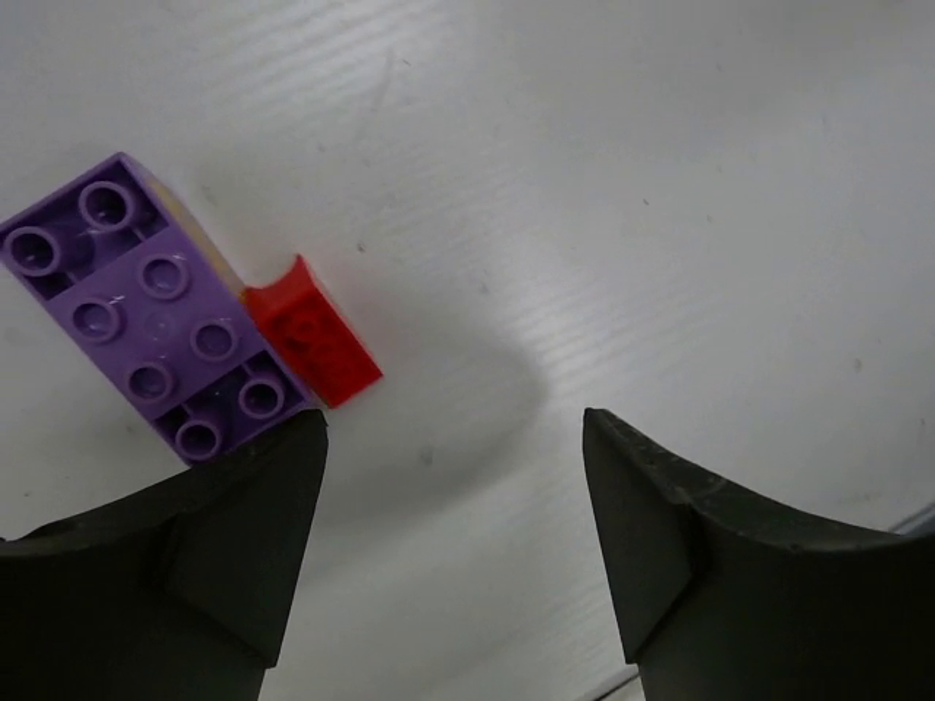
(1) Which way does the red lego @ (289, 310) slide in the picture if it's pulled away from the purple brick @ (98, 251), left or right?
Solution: Right.
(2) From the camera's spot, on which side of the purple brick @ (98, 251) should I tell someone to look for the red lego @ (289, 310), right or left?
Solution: Right.
